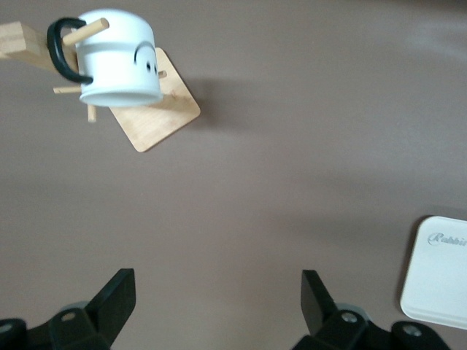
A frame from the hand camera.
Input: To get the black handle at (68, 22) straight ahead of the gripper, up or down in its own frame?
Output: up
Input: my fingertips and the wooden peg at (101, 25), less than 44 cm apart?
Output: yep
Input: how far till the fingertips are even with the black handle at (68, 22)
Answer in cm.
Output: about 13.8 cm
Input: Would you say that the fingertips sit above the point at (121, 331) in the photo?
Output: yep
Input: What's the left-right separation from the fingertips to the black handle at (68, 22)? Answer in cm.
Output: left: 15.9 cm
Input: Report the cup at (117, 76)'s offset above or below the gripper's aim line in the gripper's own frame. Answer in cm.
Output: up: 15.9 cm
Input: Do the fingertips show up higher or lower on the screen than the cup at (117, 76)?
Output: lower
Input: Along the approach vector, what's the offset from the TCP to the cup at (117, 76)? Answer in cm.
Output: about 15.3 cm
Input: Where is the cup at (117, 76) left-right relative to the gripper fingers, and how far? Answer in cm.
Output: left: 11.7 cm
